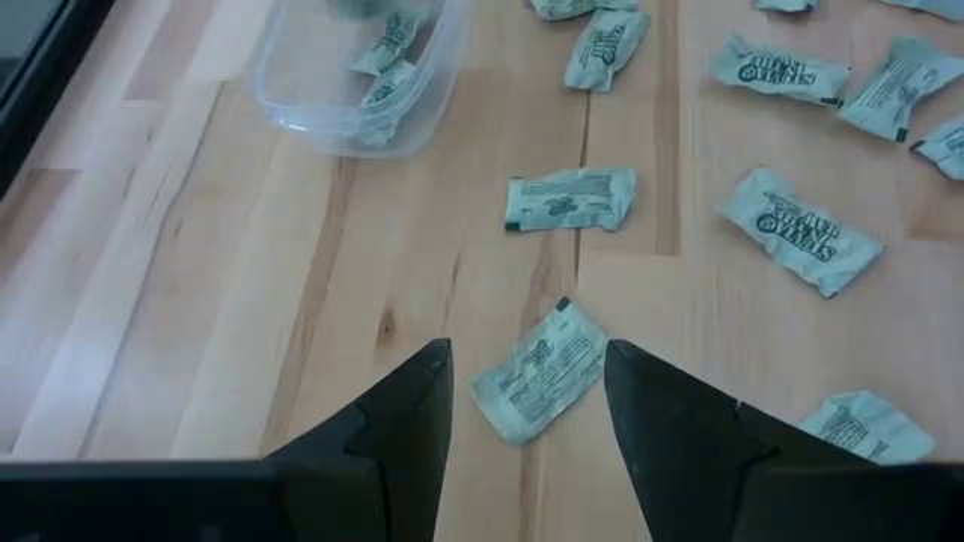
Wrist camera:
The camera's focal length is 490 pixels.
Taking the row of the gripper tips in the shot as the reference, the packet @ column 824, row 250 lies above it.
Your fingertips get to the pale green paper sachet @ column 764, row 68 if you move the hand 123 millimeters to the right, 70 millimeters up and 157 millimeters forward.
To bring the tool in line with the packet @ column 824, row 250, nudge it right.
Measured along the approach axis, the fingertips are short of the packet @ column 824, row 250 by 93 millimeters.
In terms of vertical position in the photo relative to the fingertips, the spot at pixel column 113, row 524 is further down.
